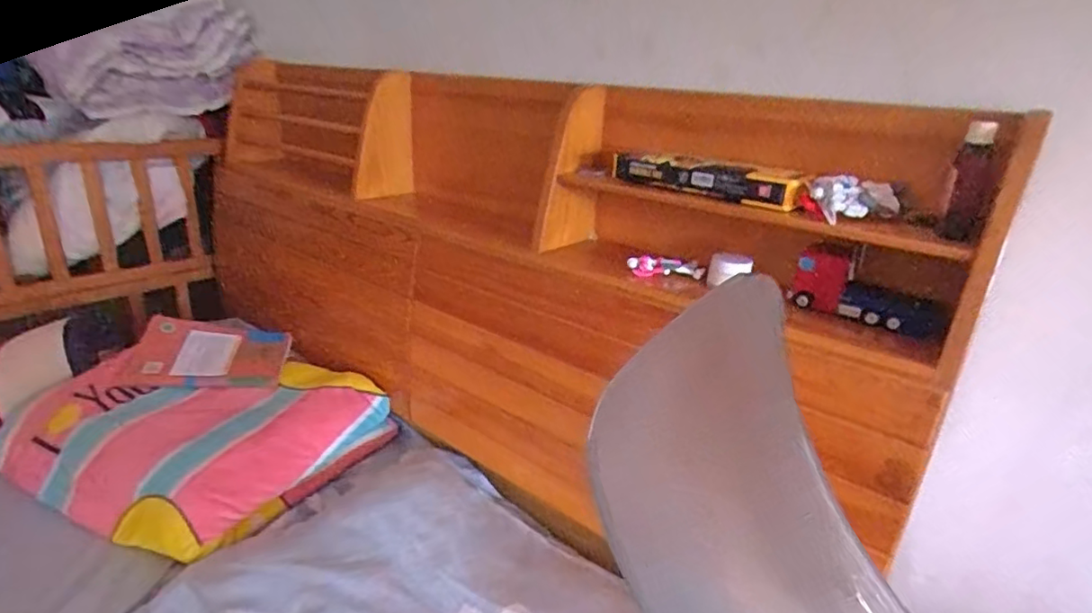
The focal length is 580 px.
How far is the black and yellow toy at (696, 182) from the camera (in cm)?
77.3
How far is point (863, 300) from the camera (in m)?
0.65
